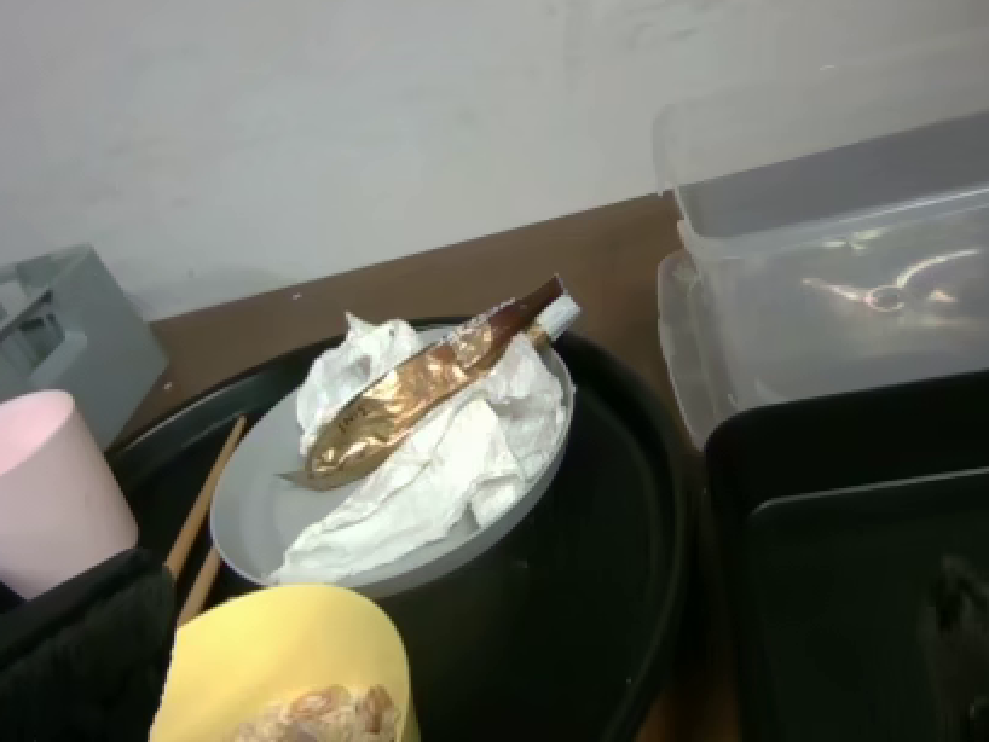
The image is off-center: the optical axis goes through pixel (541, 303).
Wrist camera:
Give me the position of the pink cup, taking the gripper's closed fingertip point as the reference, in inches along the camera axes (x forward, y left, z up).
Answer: (9.4, 9.0, -1.7)
